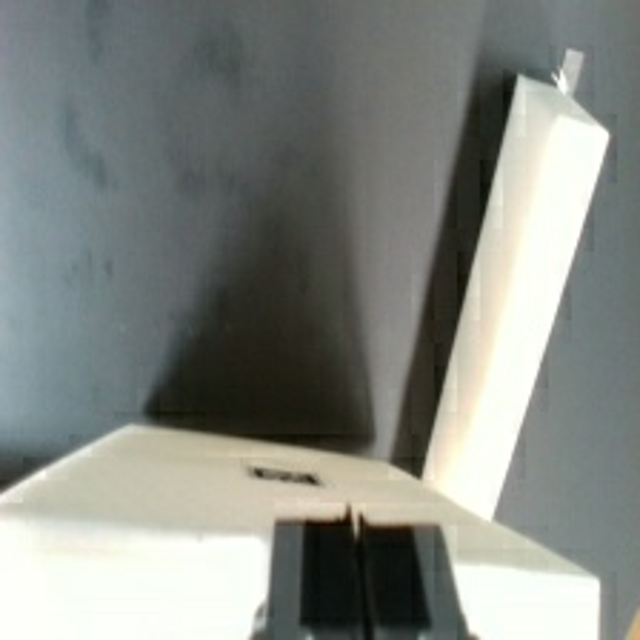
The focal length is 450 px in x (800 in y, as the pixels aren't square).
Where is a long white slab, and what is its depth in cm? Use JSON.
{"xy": [515, 287], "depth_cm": 17.5}
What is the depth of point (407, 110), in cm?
17.9
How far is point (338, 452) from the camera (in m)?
0.226
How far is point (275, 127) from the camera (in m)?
0.175
